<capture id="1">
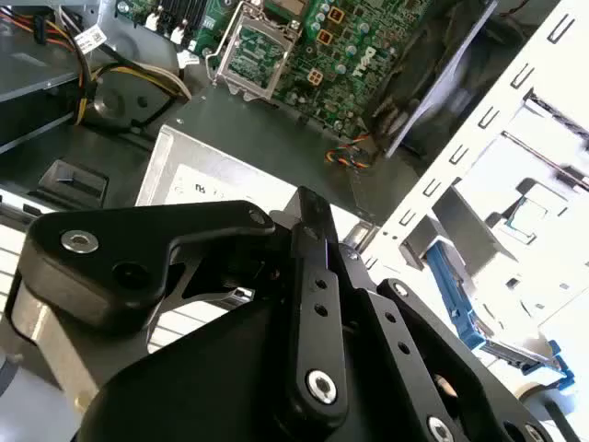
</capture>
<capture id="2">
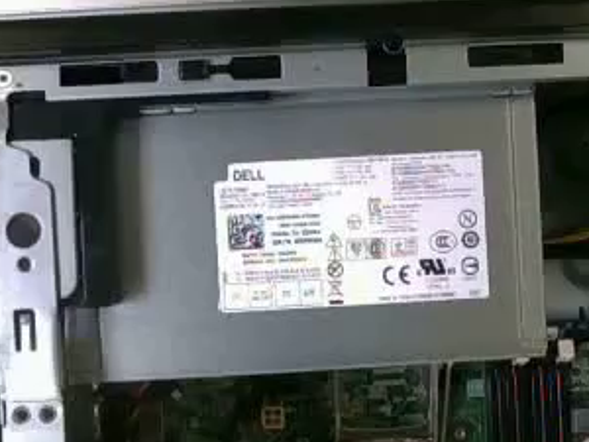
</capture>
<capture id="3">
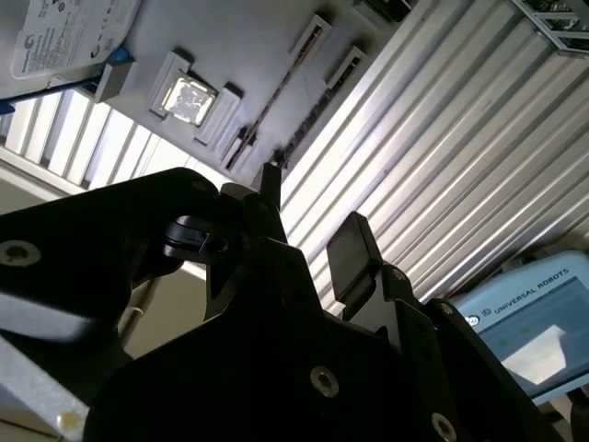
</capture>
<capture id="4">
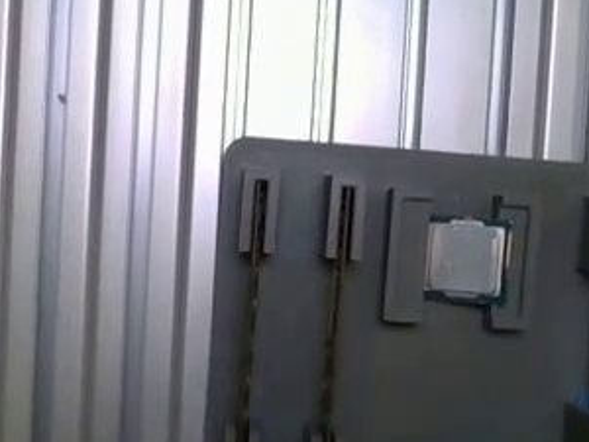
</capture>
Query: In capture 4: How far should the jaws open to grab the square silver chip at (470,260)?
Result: Roughly 1.3 in.
